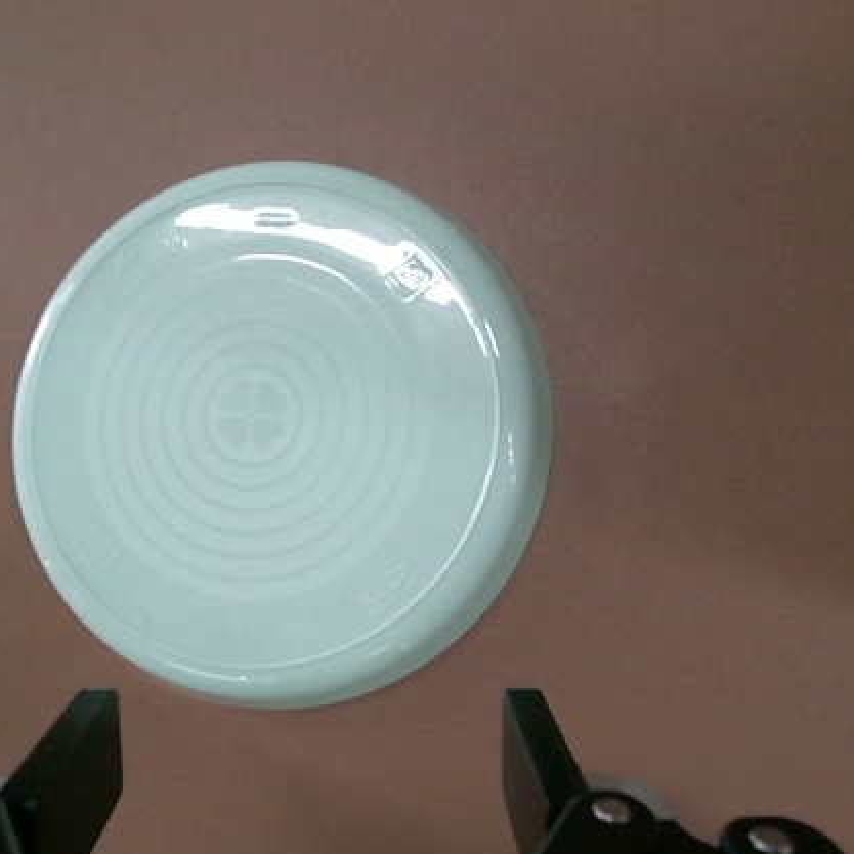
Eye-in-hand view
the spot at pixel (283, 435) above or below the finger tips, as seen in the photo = above
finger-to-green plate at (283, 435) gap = 9.7 cm
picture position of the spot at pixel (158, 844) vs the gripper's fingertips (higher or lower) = lower
